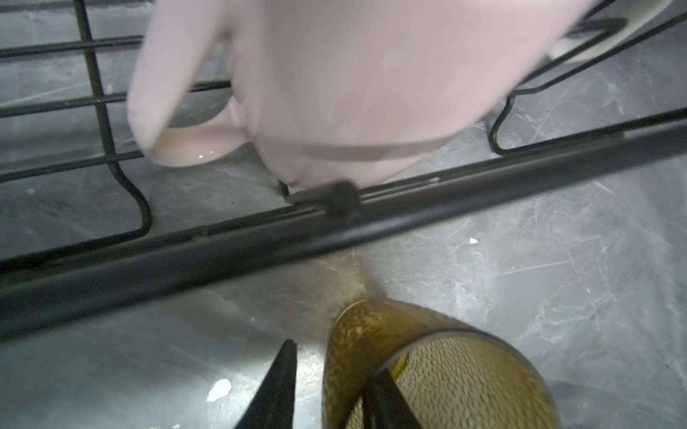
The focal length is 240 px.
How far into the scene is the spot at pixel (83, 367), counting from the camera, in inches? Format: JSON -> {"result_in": 4.7}
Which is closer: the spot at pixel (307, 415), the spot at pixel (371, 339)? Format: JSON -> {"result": "spot at pixel (371, 339)"}
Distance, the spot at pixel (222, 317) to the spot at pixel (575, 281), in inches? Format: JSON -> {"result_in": 9.5}
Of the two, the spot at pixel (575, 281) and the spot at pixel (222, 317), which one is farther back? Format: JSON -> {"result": "spot at pixel (575, 281)"}
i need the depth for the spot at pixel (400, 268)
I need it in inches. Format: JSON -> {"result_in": 5.9}
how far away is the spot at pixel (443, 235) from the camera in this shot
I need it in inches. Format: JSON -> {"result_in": 6.2}
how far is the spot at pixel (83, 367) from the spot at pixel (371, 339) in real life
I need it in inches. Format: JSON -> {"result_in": 5.7}
